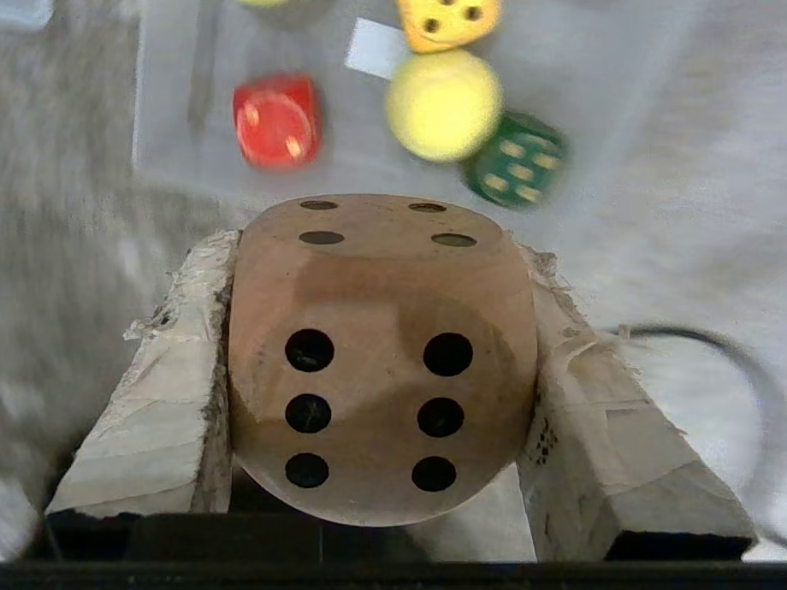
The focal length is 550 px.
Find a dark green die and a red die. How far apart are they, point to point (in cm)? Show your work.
Dark green die: at (509, 172), depth: about 32.9 cm
Red die: at (277, 125), depth: about 32.9 cm
Gap in the image plane: about 14.2 cm
Depth gap = 32.9 - 32.9 = 0.0 cm
Distance = sqrt(gap in the image plane^2 + depth gap^2) = sqrt(14.2^2 + 0.0^2) = 14.2 cm
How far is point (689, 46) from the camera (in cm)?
33.3
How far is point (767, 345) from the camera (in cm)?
43.7
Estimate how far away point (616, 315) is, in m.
0.435
